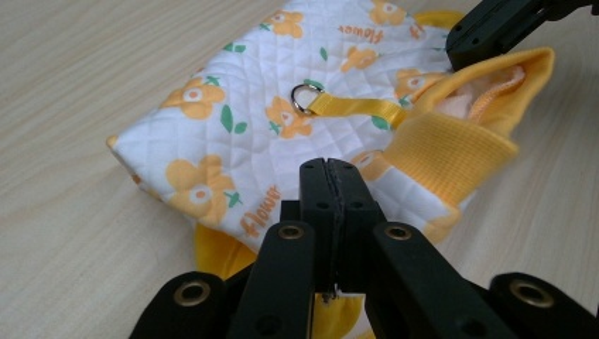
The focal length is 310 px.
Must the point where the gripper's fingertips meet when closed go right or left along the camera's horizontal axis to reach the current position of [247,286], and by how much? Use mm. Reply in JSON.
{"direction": "left", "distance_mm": 19}

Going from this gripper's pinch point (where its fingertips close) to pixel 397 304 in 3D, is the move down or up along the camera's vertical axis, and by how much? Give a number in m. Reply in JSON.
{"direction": "down", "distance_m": 0.019}

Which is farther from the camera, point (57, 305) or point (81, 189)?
point (81, 189)

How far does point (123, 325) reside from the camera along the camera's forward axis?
0.129 meters

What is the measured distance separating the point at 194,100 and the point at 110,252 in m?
0.081

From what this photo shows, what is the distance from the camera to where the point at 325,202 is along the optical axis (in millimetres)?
80

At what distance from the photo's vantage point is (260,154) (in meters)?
0.149

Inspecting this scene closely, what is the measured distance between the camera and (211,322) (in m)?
0.053

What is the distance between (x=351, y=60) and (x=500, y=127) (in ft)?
0.351

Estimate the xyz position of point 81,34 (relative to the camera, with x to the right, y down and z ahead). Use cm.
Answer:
(-14.7, -9.1, 20.4)

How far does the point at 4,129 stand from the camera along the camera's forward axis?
6.45 inches

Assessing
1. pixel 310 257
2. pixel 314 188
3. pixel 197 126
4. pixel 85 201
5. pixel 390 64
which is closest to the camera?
pixel 310 257

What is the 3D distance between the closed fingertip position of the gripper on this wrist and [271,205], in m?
0.026

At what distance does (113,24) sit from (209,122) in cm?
14.7

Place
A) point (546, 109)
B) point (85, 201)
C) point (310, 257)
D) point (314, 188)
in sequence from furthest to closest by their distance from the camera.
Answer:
point (546, 109) > point (85, 201) > point (314, 188) > point (310, 257)

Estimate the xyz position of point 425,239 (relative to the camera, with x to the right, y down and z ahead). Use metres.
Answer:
(0.028, 0.015, 0.068)

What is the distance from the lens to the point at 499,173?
0.199 metres

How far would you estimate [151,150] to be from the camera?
0.113 m

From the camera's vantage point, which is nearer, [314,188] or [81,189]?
[314,188]

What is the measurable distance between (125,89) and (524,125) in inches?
10.89

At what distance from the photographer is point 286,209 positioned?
0.286 feet

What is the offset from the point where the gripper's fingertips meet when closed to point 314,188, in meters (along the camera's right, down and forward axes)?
(-0.005, -0.002, -0.027)

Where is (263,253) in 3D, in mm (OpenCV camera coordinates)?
(-8, 18, 64)

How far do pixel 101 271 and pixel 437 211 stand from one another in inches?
5.66

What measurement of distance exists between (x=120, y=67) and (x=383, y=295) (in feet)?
0.680

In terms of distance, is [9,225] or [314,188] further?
[9,225]

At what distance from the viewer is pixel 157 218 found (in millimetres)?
153
